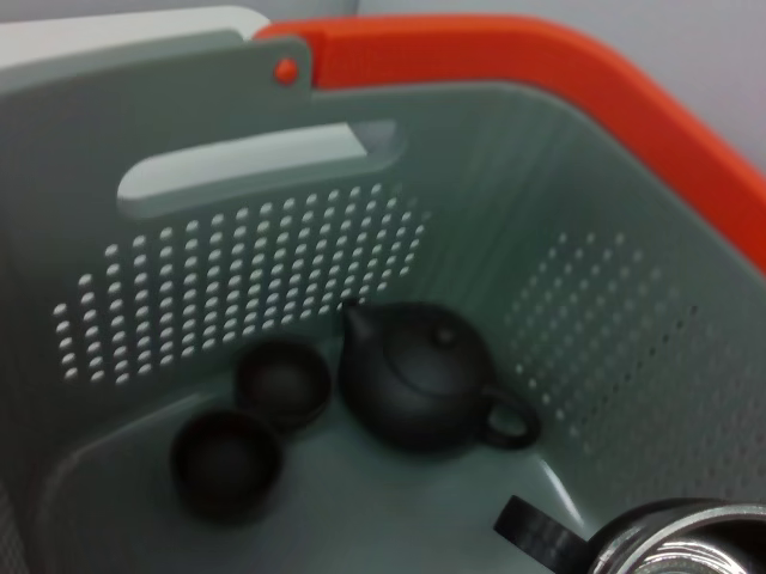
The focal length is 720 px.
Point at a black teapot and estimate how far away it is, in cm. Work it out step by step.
Location: (419, 383)
Opposite edges: (438, 449), (441, 307)
Apparent span = √((441 - 438)² + (449 - 307)²) = 142 px
True span ≈ 7.0 cm
Depth = focal length × true span / apparent span = 720 × 7.0 / 142 = 35.5 cm
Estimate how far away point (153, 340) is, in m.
0.310
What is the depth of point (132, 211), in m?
0.254
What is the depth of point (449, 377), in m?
0.339
